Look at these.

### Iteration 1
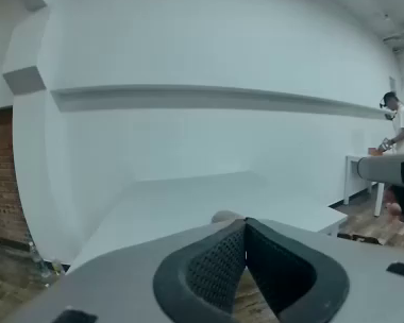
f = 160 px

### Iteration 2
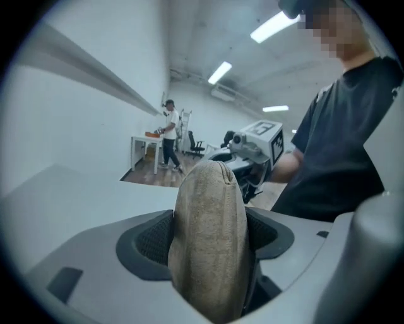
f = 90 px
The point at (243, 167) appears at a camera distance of 0.15 metres.
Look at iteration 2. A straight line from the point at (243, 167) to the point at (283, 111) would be 4.57 metres long.
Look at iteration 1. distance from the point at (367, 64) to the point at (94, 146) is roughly 3.83 metres
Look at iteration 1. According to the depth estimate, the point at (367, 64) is 1.43 metres from the camera.
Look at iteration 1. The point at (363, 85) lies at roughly 1.46 metres from the camera.
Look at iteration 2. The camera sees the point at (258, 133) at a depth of 0.17 metres.
